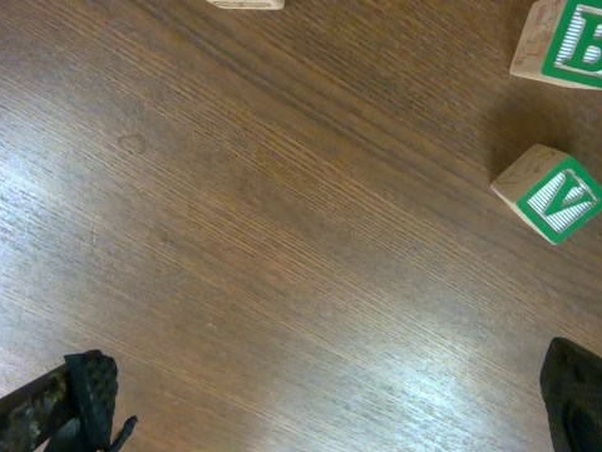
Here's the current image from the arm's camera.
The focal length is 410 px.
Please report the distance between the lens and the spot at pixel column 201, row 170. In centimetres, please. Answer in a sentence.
The camera is separated from the spot at pixel column 201, row 170 by 20.9 cm.
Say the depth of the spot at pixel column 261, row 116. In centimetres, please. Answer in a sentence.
The camera is separated from the spot at pixel column 261, row 116 by 19.7 cm.
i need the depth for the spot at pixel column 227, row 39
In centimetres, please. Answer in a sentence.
The spot at pixel column 227, row 39 appears at a camera distance of 18.6 cm.
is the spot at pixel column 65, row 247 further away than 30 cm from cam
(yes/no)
No.
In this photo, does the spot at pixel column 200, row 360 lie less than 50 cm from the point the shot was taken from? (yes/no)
Yes.
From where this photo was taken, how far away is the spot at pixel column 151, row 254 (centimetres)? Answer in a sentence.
The estimated depth of the spot at pixel column 151, row 254 from the camera is 22.9 cm.
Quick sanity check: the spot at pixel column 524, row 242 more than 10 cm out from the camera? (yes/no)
Yes.
